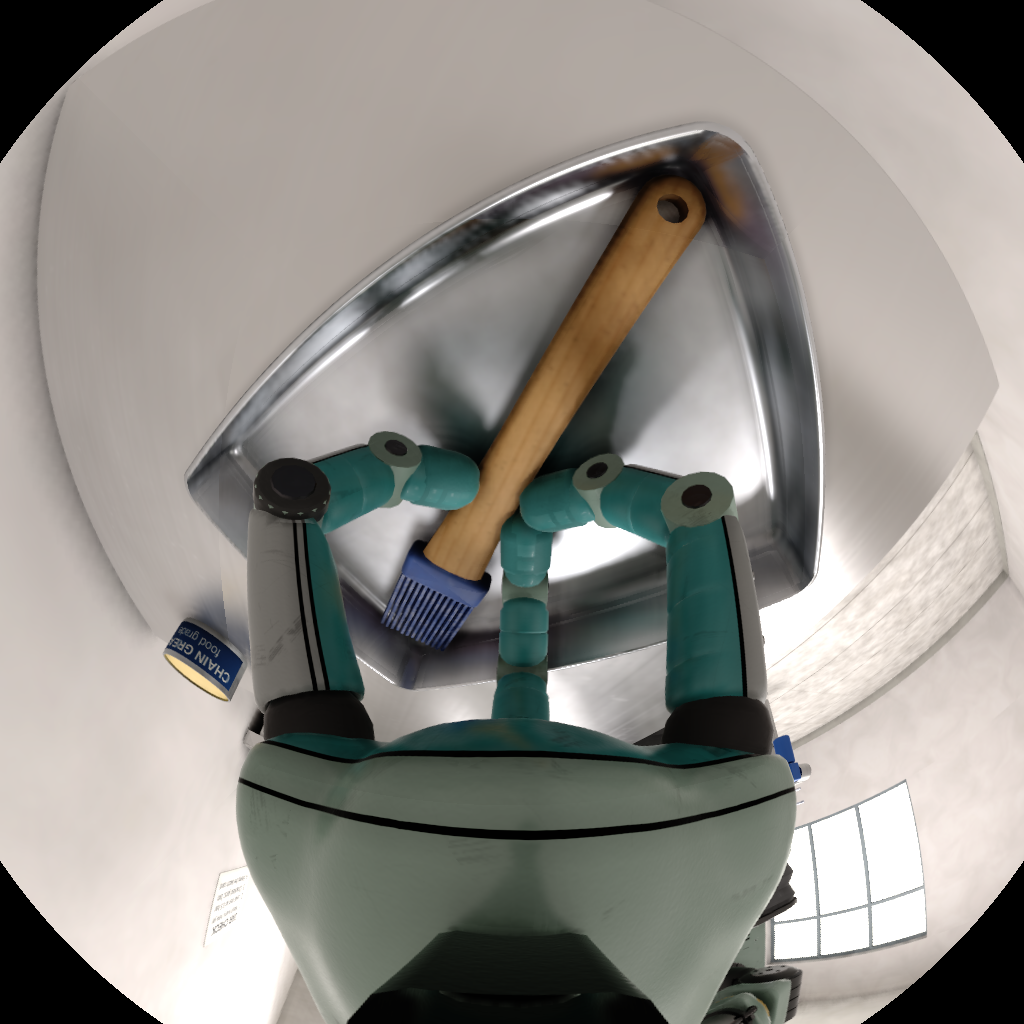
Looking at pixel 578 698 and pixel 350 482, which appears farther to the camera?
pixel 578 698

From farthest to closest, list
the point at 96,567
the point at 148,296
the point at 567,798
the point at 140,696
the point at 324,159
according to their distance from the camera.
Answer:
the point at 140,696 > the point at 96,567 > the point at 148,296 > the point at 324,159 > the point at 567,798

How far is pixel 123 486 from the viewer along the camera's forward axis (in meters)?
0.158

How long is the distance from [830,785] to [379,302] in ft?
16.803

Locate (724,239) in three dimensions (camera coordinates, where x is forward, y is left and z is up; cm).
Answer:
(7.1, -5.8, 7.4)

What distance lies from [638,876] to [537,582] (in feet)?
0.361

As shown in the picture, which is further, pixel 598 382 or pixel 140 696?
pixel 140 696

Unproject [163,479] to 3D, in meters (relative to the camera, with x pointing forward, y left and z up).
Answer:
(0.149, 0.203, 0.019)

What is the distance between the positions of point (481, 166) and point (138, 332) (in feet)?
0.555

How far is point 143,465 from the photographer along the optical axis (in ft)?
0.474

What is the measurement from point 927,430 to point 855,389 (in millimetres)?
65

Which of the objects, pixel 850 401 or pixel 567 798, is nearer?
pixel 567 798

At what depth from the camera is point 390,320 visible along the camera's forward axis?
9.8cm

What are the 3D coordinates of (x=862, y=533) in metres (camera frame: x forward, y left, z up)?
(0.131, -0.179, -0.011)

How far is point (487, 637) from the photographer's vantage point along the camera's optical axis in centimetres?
17.9

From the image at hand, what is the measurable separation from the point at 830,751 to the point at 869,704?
0.699 metres

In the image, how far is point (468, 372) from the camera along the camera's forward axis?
0.107 meters

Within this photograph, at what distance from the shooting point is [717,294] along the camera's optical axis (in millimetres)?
84

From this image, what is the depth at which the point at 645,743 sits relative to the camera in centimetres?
50.5

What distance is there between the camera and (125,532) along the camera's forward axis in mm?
190

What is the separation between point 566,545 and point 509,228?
113 millimetres

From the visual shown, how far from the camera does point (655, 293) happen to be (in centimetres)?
8.7

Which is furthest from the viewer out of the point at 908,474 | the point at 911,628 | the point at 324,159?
the point at 911,628
